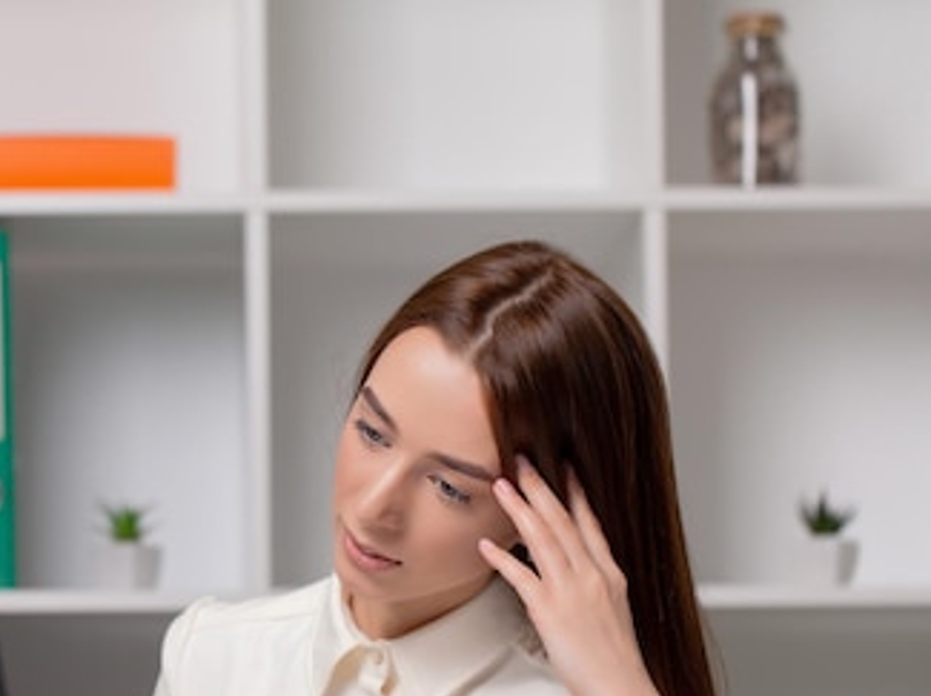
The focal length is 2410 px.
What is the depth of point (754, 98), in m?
2.889
